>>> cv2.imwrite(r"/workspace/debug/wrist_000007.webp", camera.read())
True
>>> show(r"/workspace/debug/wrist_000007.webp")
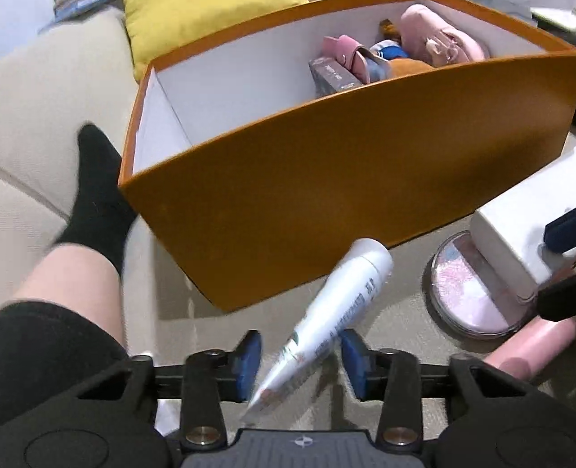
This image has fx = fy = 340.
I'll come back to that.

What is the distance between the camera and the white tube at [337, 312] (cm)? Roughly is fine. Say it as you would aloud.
Fifteen centimetres.

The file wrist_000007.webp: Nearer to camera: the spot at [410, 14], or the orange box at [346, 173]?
The orange box at [346, 173].

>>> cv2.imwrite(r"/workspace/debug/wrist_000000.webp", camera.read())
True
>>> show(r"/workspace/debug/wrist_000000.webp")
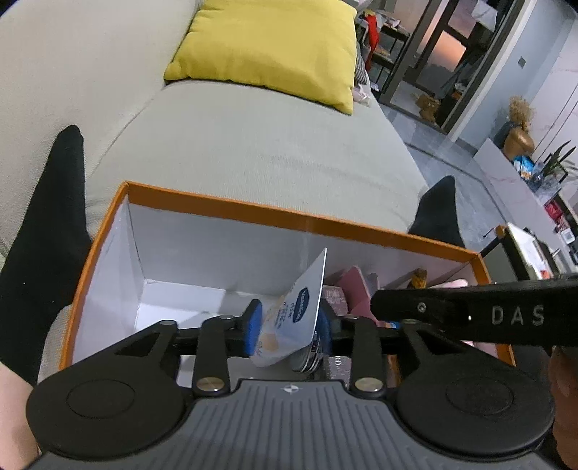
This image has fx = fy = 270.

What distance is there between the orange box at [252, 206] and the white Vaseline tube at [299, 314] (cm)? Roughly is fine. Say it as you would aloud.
Six centimetres.

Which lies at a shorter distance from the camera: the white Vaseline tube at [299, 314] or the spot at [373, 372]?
The spot at [373, 372].

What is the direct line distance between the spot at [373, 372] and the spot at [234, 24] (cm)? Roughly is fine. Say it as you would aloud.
Seventy centimetres.

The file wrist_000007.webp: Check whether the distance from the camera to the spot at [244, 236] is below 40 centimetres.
Yep.

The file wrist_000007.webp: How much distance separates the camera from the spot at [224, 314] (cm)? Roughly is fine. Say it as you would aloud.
Twenty-two centimetres.

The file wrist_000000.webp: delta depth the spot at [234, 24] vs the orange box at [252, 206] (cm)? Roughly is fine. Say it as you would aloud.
Thirty-two centimetres.

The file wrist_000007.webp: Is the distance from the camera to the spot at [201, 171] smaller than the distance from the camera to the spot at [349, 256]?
Yep.

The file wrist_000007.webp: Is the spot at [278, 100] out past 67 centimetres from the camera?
Nope.

